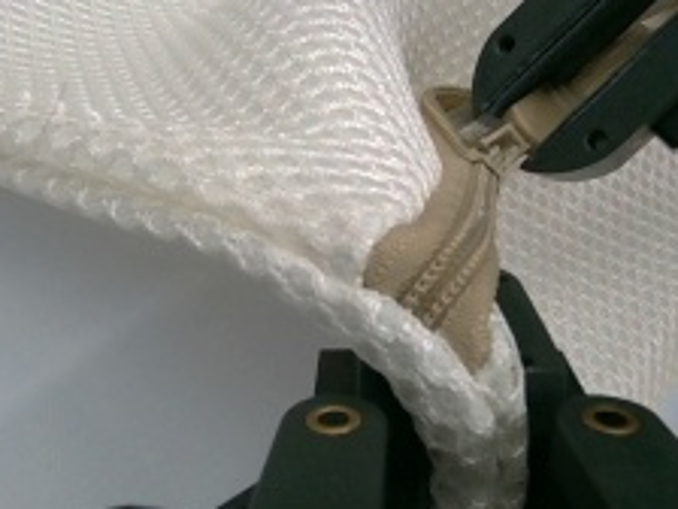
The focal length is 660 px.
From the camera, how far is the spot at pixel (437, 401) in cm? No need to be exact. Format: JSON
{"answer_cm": 7}
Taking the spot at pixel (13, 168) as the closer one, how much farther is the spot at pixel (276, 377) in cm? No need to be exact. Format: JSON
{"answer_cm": 3}
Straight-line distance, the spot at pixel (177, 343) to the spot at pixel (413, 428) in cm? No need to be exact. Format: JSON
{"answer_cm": 6}
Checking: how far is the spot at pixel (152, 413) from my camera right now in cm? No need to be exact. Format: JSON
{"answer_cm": 11}
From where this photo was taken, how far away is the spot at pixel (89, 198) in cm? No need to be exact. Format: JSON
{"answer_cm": 8}
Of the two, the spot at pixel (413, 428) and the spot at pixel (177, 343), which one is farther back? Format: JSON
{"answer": "spot at pixel (177, 343)"}
